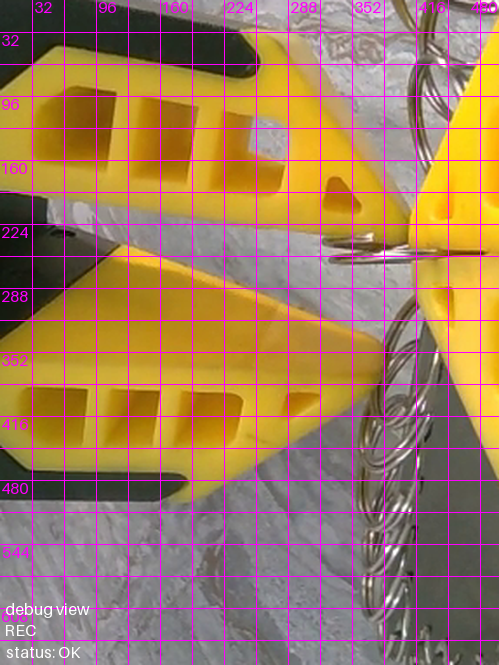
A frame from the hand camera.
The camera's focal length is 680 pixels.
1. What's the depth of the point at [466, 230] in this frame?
7.5 cm
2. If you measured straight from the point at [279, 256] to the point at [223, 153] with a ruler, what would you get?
21.3 cm
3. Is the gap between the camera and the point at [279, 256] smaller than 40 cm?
yes
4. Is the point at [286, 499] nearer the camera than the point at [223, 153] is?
no
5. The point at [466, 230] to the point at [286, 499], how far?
26.1 cm
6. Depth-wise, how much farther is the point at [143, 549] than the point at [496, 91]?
34.6 cm
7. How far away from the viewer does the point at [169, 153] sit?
9.4 cm
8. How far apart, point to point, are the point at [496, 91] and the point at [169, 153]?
4.5 cm
